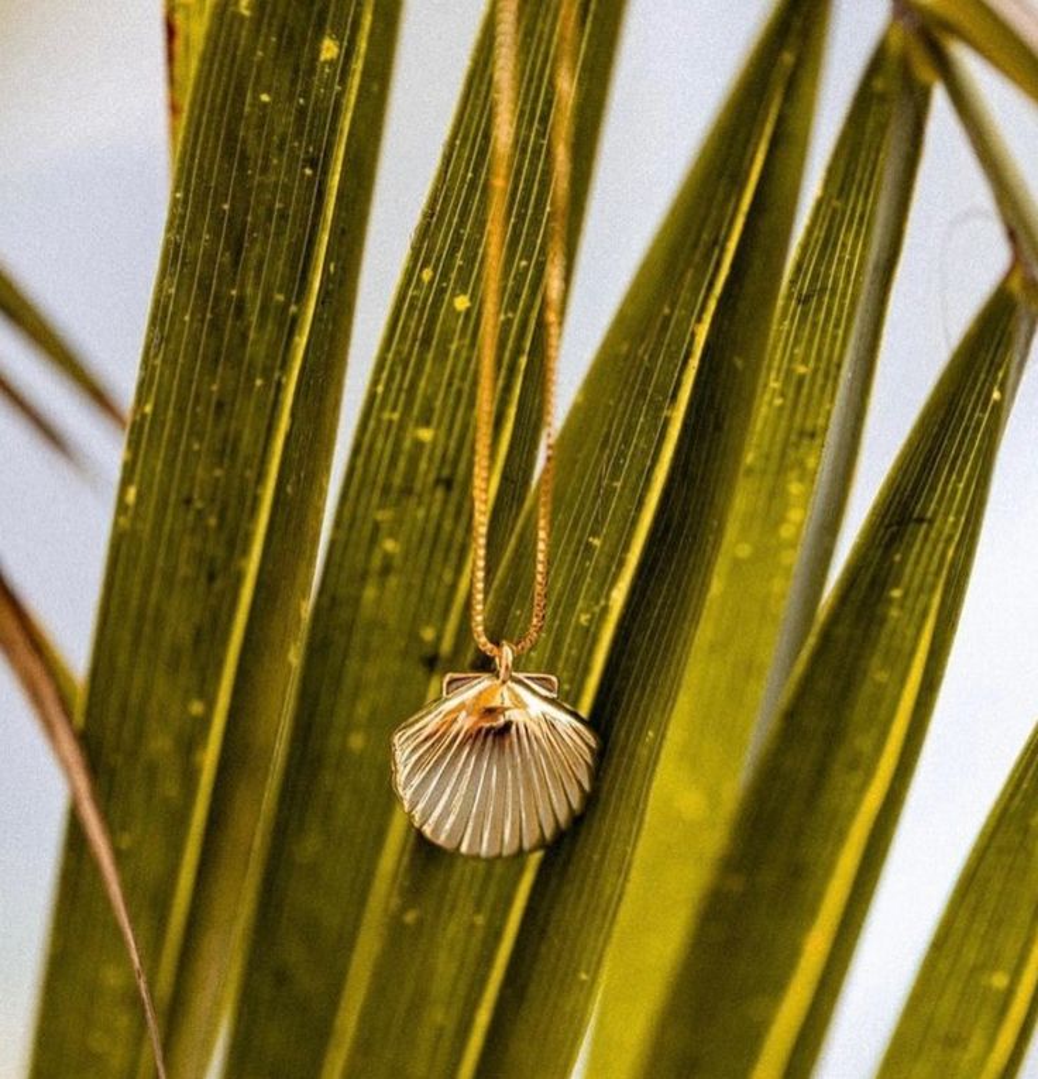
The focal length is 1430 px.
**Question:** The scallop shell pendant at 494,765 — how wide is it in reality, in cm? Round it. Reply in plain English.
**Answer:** The scallop shell pendant at 494,765: about 2cm.

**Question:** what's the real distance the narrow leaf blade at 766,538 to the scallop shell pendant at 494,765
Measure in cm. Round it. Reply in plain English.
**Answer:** Just about 3cm.

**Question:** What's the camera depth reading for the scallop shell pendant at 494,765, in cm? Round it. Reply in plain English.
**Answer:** The scallop shell pendant at 494,765 sits about 14cm away.

